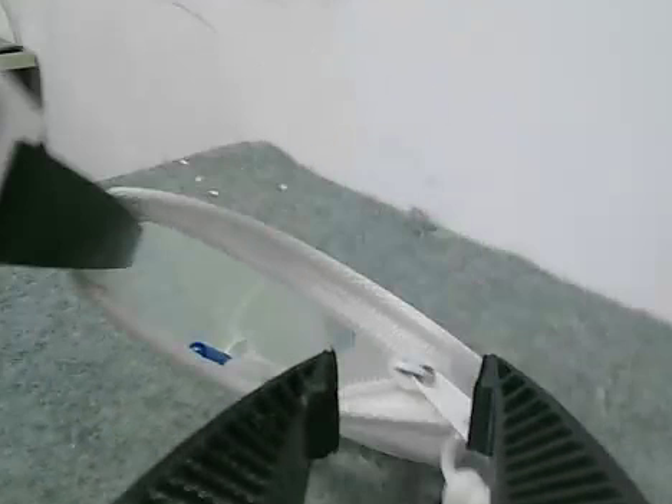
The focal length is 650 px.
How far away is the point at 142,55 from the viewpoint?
0.833m

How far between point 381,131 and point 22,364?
0.355 metres

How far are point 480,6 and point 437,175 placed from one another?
163 mm

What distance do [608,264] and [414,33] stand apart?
249 mm

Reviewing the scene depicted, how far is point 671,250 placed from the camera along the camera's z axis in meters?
0.474

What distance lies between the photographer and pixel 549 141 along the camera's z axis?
1.595ft

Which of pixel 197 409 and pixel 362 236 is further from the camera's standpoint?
pixel 362 236

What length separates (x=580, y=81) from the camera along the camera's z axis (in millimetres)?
442

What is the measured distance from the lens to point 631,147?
44.2 centimetres

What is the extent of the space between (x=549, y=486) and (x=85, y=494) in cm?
30.5

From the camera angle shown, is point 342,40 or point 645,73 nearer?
point 645,73

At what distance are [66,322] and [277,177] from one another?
27.4cm

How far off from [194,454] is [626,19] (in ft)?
1.339

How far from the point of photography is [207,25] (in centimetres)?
71.7

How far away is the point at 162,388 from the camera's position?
15.87 inches

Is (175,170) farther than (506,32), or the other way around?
(175,170)

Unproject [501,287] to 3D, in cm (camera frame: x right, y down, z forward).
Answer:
(13.4, 2.9, 51.3)

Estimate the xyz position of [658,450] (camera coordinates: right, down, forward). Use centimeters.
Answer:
(19.3, 11.9, 37.8)

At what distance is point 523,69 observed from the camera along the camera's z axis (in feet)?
1.546

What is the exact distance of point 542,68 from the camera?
0.460 meters

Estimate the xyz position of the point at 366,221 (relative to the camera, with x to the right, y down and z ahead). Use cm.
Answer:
(2.8, -2.8, 59.5)
